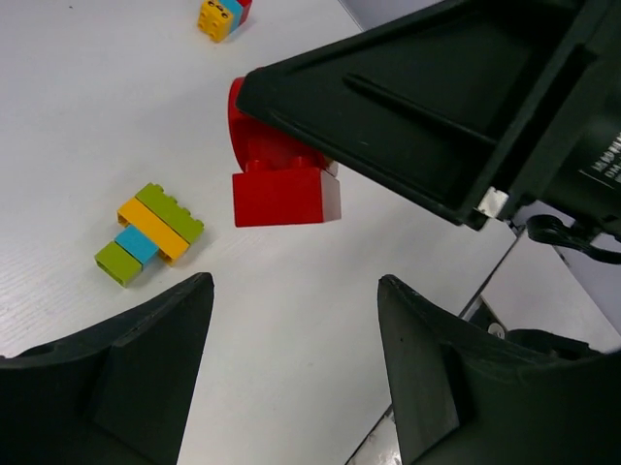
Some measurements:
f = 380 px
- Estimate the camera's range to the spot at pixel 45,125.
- ~33.7 cm.
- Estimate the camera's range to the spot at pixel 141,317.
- ~9.8 cm.
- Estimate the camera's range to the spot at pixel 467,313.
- ~48.1 cm.
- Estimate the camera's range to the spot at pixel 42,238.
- ~31.2 cm.
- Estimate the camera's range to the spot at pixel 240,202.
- ~13.3 cm.
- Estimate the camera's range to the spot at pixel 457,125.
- ~10.4 cm.
